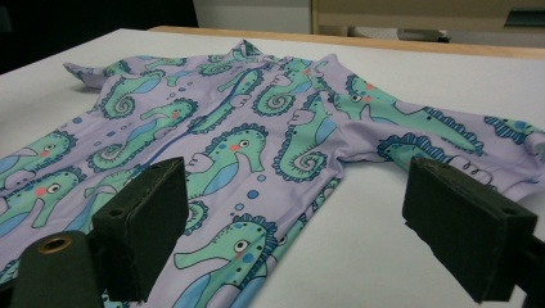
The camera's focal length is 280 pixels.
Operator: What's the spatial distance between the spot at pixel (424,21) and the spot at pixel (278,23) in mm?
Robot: Approximately 699 mm
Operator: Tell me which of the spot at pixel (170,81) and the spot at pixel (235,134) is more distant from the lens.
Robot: The spot at pixel (170,81)
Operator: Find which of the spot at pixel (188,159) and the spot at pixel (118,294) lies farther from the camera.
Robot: The spot at pixel (188,159)
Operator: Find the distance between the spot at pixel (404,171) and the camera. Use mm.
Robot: Approximately 200 mm
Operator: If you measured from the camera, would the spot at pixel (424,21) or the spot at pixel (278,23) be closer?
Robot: The spot at pixel (424,21)
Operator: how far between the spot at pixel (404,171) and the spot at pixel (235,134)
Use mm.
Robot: Approximately 143 mm
